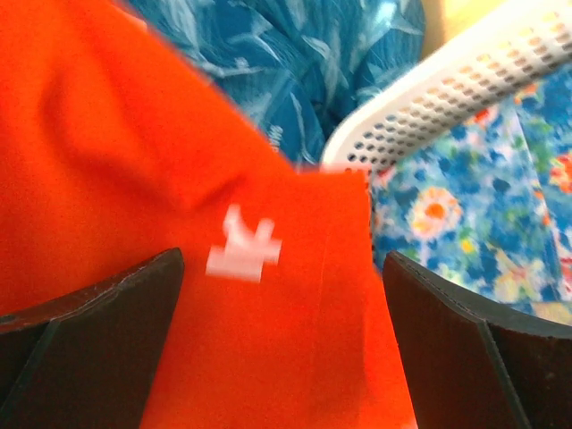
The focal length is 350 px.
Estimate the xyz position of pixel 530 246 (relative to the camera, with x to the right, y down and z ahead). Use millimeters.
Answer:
(149, 21, 219)

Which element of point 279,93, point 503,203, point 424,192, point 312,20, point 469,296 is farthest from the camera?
point 312,20

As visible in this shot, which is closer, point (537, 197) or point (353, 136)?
point (537, 197)

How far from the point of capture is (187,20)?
0.278 m

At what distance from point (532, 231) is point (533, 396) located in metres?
0.197

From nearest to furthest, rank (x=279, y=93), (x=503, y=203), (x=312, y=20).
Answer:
(x=503, y=203), (x=279, y=93), (x=312, y=20)

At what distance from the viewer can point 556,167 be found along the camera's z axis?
0.687 ft

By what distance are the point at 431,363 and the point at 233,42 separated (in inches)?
10.50

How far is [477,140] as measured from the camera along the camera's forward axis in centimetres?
23.4

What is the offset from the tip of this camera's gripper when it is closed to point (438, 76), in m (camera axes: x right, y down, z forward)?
(0.097, -0.104, 0.070)

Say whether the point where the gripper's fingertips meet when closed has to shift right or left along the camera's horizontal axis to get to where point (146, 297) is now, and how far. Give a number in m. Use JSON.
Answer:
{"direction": "left", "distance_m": 0.042}

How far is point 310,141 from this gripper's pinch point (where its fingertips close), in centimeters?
15.9

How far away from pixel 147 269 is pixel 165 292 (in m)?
0.018

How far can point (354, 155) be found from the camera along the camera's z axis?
0.291 m

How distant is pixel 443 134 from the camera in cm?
25.3

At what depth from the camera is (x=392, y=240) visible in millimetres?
263

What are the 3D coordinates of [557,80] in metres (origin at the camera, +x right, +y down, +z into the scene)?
(0.156, -0.078, 0.205)

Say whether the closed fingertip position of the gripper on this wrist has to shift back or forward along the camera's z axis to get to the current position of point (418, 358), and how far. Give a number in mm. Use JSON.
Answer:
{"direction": "back", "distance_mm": 44}

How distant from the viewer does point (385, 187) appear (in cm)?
27.9

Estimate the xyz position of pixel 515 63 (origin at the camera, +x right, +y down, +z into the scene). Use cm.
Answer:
(13.6, -9.1, 21.3)

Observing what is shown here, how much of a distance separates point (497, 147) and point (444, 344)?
0.606ft

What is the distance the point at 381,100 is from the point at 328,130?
0.259ft

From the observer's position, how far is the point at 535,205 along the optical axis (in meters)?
0.218

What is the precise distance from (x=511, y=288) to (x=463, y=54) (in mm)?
150

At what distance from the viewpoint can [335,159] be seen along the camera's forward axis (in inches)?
11.22

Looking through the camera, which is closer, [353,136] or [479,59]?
[479,59]
